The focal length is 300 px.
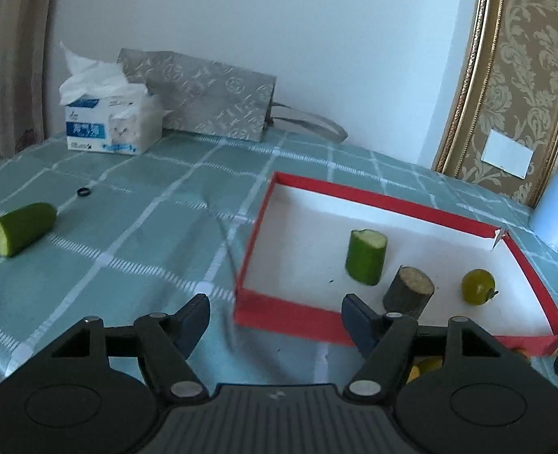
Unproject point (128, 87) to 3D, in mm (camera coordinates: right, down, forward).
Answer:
(-209, -194, 352)

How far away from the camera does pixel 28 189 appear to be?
26.4 centimetres

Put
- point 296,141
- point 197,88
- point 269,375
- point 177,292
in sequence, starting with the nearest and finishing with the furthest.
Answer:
point 269,375 → point 177,292 → point 197,88 → point 296,141

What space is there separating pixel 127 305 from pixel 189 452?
0.550ft

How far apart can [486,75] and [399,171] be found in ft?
1.238

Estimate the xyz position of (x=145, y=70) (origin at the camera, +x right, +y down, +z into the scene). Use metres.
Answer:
(-0.225, -0.265, 0.430)

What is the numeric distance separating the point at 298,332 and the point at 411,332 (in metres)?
0.113

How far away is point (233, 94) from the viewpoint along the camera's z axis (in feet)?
1.535

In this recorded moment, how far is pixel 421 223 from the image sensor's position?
0.341 m

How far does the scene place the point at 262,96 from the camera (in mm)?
468

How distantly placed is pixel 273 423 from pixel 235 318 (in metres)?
0.144

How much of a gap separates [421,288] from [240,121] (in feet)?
1.278

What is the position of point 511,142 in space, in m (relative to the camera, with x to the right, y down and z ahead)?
(0.621, -0.227, 0.614)

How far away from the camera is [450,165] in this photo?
0.672m

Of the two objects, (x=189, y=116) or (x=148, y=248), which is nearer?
(x=148, y=248)

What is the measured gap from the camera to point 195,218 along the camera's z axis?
28.4 cm

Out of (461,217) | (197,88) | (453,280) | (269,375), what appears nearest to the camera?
(269,375)

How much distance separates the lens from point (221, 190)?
0.341 meters

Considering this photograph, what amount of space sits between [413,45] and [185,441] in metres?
0.845

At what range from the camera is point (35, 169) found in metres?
0.302

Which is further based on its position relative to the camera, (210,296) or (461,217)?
(461,217)

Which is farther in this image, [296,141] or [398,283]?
[296,141]

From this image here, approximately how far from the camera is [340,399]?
5.6 cm
